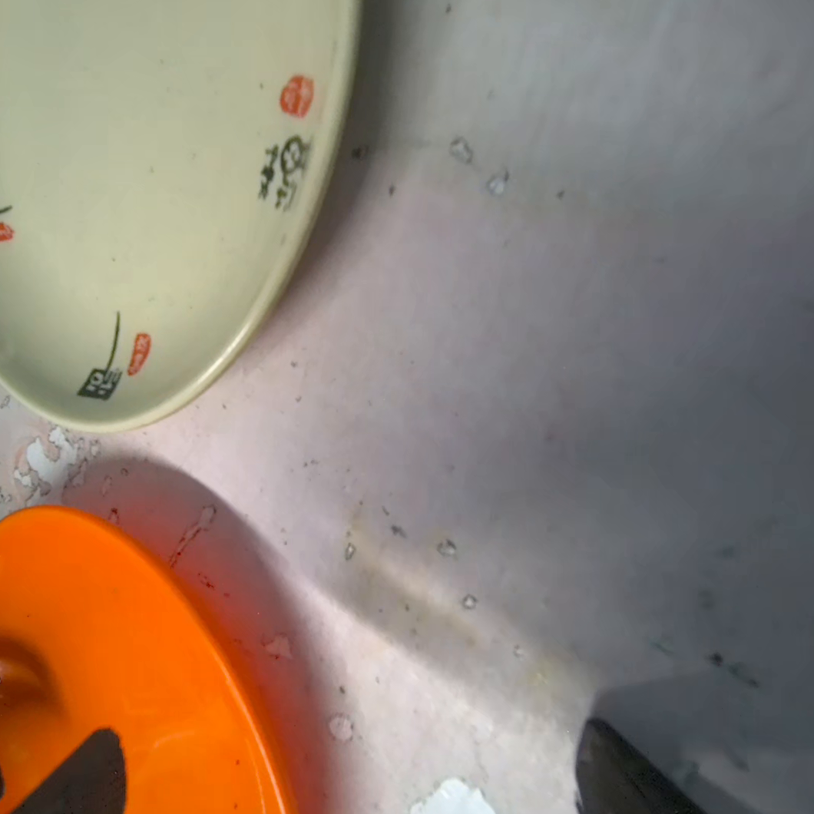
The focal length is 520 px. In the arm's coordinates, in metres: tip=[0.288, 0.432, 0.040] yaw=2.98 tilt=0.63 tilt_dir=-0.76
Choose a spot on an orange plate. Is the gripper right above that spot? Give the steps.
Orange plate: at (86, 646)
Going straight down, the gripper lands at: (393, 684)
Error right in the picture ≈ -0.102 m
Error up in the picture ≈ -0.016 m (measured in the arm's xy plane; from this camera angle, the point appears above the landing spot)
Picture right, in the arm's axes = (cos(yaw), sin(yaw)) = (cos(2.98), sin(2.98)) = (-0.987, 0.161)
Picture up, in the arm's axes = (-sin(yaw), cos(yaw)) = (-0.161, -0.987)
Move = error right × picture right + error up × picture up = -0.102 × (-0.987, 0.161) + (-0.016) × (-0.161, -0.987) = (0.103, -0.001) m
New position = tip + move = (0.288, 0.432) + (0.103, -0.001) = (0.391, 0.431) m
Length of the move = √(0.103² + (-0.001)²) = 0.103 m
Lined up (within 0.02 m)? 0.103 ≥ 0.02, so no
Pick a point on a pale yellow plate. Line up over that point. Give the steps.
Pale yellow plate: at (127, 109)
Going straight down, the gripper lands at: (393, 684)
Error right in the picture ≈ -0.071 m
Error up in the picture ≈ 0.123 m
Picture right, in the arm's axes = (cos(yaw), sin(yaw)) = (cos(2.98), sin(2.98)) = (-0.987, 0.161)
Picture up, in the arm's axes = (-sin(yaw), cos(yaw)) = (-0.161, -0.987)
Move = error right × picture right + error up × picture up = -0.071 × (-0.987, 0.161) + 0.123 × (-0.161, -0.987) = (0.050, -0.133) m
New position = tip + move = (0.288, 0.432) + (0.050, -0.133) = (0.338, 0.299) m
Length of the move = √(0.050² + (-0.133)²) = 0.142 m
Lined up before moving (within 0.02 m)? 0.142 ≥ 0.02, so no
